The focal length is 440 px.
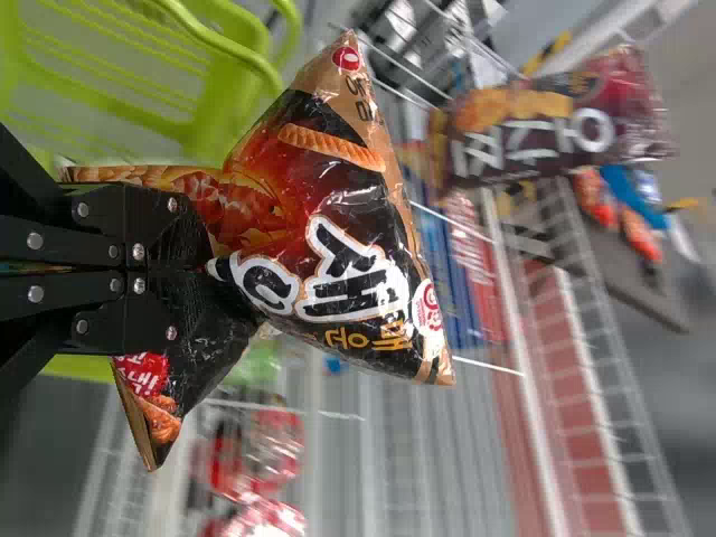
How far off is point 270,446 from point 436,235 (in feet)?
1.156

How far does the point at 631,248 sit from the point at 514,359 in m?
1.182

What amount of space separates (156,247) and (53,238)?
0.145ft

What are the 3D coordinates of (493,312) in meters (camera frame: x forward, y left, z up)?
(0.498, -0.148, -0.053)

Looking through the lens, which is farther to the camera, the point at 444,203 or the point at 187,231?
the point at 444,203

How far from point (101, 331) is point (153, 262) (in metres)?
0.029

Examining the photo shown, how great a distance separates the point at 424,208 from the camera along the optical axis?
1.662ft

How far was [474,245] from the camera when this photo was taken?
1.716 feet

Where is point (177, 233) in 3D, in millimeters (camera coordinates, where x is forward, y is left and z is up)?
(152, 64, 11)

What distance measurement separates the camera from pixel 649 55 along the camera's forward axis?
152.6 centimetres

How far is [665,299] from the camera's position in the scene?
141.4 centimetres

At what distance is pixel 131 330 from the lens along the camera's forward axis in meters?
0.129

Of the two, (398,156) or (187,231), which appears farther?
(398,156)

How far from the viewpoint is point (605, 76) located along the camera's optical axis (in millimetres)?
452

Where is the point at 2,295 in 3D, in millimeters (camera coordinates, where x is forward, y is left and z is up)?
(88, 73, -6)

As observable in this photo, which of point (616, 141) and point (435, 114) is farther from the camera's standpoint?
point (435, 114)

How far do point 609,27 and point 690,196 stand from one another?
0.970m

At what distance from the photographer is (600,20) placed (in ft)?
6.281

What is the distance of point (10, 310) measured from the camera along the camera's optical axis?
89 millimetres

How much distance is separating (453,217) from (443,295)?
3.83 inches

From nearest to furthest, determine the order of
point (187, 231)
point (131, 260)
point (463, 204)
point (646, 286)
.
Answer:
point (131, 260) < point (187, 231) < point (463, 204) < point (646, 286)

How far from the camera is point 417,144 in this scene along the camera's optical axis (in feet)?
1.791

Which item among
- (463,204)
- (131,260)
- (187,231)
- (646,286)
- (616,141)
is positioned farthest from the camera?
(646,286)
